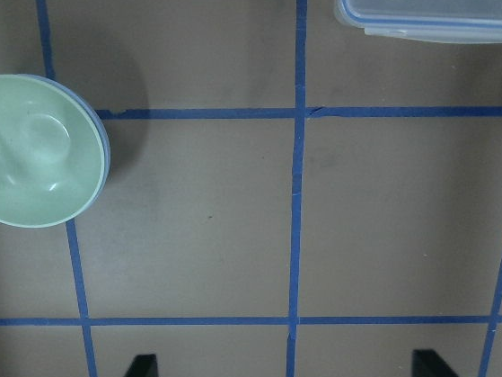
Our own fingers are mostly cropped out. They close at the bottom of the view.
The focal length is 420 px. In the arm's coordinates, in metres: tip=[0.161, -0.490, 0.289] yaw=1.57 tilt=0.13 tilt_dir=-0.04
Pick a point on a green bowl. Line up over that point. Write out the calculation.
Green bowl: at (37, 151)
Spot straight below the gripper: (264, 199)
Error right in the image ≈ -0.229 m
Error up in the image ≈ 0.058 m
Image right, in the arm's axes = (cos(yaw), sin(yaw)) = (cos(1.57), sin(1.57)) = (0.001, 1.000)
Image up, in the arm's axes = (-sin(yaw), cos(yaw)) = (-1.000, 0.001)
Move = error right * image right + error up * image up = -0.229 * (0.001, 1.000) + 0.058 * (-1.000, 0.001) = (-0.058, -0.229) m
New position = tip + move = (0.161, -0.490) + (-0.058, -0.229) = (0.103, -0.719) m
Length of the move = sqrt((-0.058)^2 + (-0.229)^2) = 0.236 m
Lined up before the move (within 0.02 m)? 0.236 >= 0.02, so no
